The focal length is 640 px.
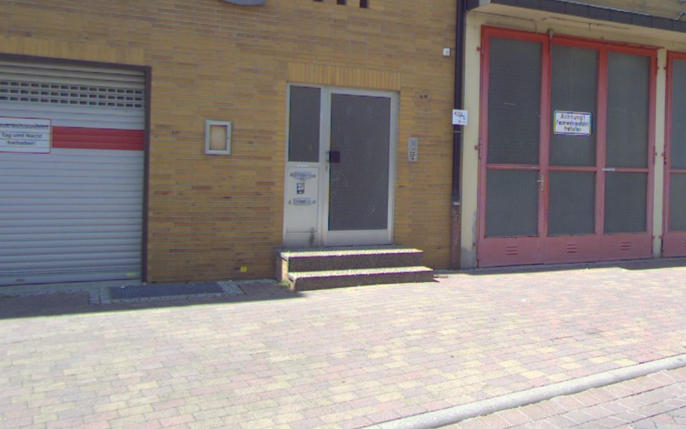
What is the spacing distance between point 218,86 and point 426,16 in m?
3.10

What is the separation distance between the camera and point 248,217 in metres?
8.08

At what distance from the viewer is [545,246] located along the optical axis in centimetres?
987

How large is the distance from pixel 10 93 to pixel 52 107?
44 cm

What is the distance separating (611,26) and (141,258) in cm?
790

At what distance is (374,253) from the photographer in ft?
26.8

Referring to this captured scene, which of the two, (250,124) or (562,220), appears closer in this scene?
(250,124)

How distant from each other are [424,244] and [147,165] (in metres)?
3.83

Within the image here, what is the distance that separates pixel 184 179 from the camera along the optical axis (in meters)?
7.77

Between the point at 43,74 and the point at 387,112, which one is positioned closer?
the point at 43,74

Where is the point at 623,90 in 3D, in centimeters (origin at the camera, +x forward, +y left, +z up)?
(1025, -466, 197)

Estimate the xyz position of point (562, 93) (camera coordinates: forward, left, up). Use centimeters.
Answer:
(979, -346, 182)

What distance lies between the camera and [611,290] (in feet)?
25.1

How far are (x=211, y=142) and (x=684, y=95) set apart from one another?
27.0 ft

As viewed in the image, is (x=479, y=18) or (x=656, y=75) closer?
(x=479, y=18)

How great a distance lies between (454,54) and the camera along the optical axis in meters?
8.86

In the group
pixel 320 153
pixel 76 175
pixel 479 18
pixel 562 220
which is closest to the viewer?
pixel 76 175

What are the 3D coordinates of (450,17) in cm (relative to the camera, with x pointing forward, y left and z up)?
(896, -155, 272)

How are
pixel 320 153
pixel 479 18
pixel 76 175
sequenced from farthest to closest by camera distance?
1. pixel 479 18
2. pixel 320 153
3. pixel 76 175

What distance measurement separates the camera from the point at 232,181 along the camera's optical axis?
26.1 feet

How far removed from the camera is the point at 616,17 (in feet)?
30.8

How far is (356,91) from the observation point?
854 cm

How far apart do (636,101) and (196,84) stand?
7.23 meters
